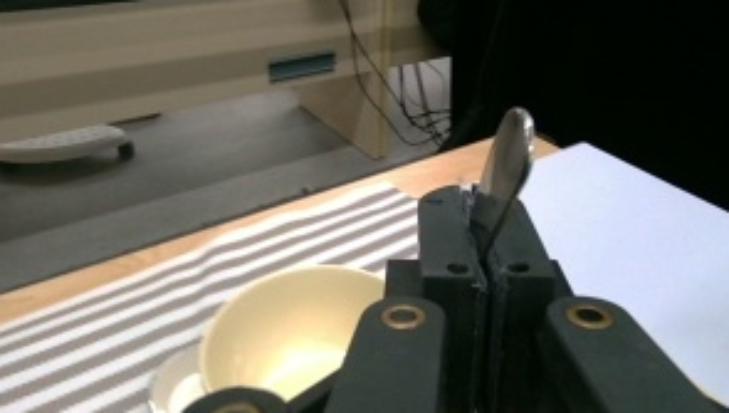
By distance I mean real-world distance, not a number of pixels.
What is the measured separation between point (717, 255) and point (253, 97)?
79.37 inches

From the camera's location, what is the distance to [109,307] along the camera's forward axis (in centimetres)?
40.7

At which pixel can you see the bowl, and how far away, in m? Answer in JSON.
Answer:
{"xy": [290, 332], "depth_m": 0.335}

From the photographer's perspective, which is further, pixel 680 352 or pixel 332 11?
pixel 332 11

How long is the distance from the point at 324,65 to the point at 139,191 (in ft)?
2.166

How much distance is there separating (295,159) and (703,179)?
1206mm

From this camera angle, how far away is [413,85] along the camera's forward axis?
76.77 inches

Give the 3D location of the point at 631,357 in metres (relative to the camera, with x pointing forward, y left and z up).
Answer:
(0.060, -0.031, -0.018)

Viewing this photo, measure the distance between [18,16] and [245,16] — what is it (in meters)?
0.488

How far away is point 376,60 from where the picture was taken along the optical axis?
5.578 feet

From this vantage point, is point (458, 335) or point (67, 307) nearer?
point (458, 335)

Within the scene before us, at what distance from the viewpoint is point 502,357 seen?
0.080 m

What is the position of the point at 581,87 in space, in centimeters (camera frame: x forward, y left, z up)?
(129.6, -54.6, 29.8)

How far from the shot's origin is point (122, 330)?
0.386m

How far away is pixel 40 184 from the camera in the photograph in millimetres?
1653

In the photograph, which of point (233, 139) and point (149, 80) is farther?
point (233, 139)

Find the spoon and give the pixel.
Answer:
[507, 157]

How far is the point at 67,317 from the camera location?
399 mm

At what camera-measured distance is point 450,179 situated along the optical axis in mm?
581
